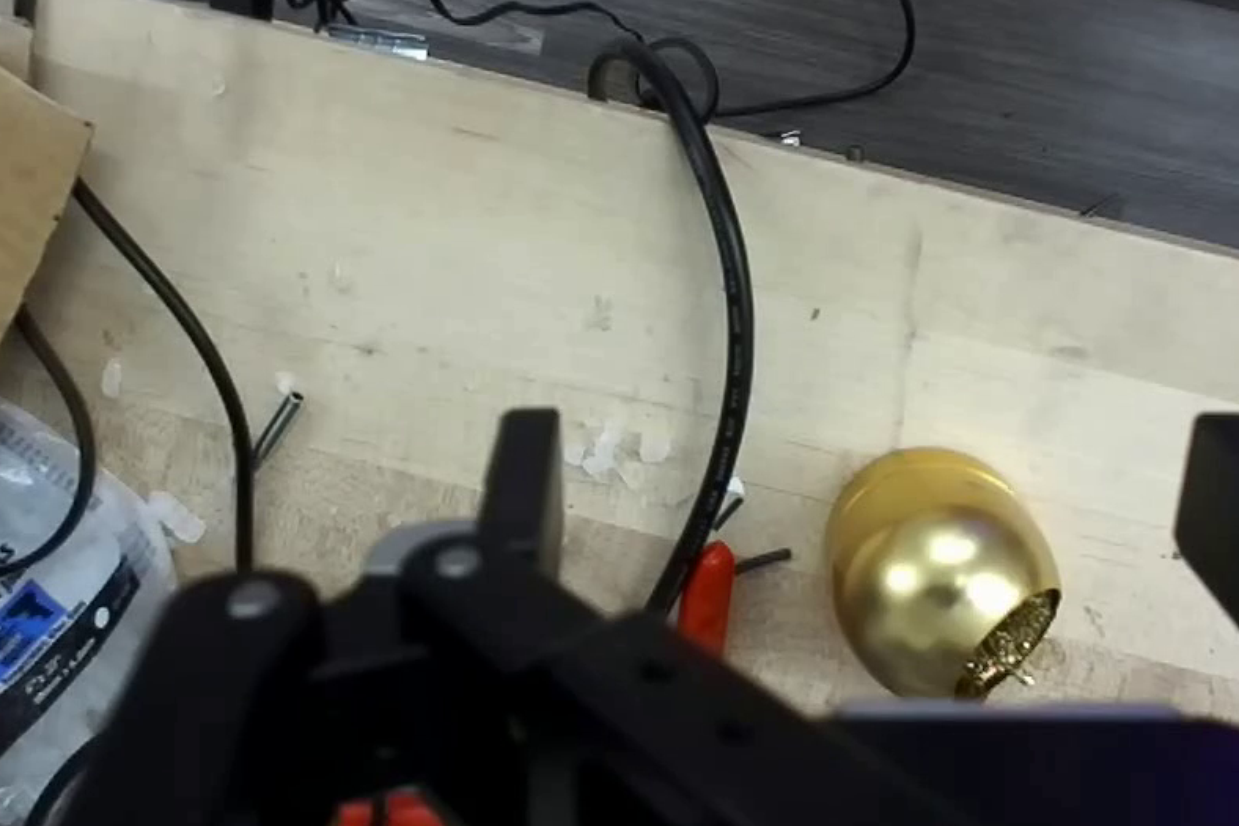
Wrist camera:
the gold tip cleaner at 944,578 how wide

0.065m.

The gold tip cleaner at 944,578 — depth?

0.319m.

